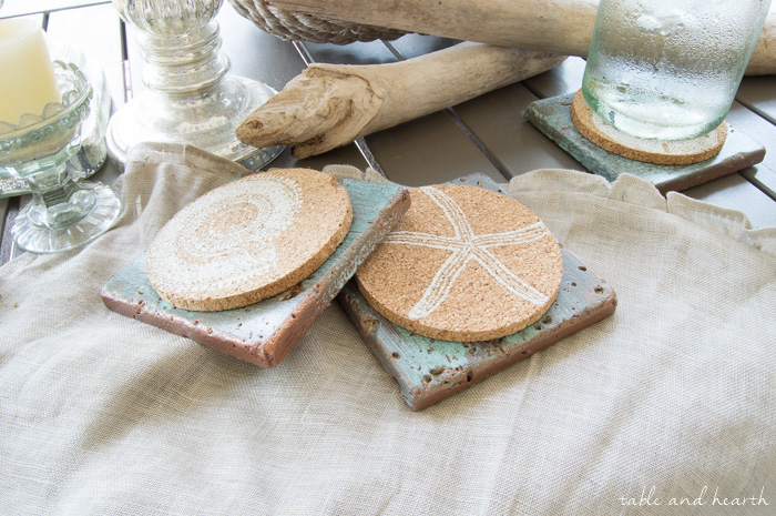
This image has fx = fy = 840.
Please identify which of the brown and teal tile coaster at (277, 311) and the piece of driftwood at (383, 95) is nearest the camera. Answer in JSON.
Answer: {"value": "brown and teal tile coaster"}
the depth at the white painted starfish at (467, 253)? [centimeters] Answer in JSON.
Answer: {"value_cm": 38.3}
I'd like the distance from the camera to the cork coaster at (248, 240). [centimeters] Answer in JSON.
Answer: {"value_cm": 38.2}
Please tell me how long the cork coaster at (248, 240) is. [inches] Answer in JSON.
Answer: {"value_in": 3.8}
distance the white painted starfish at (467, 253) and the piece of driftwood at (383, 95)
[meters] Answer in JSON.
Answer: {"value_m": 0.146}
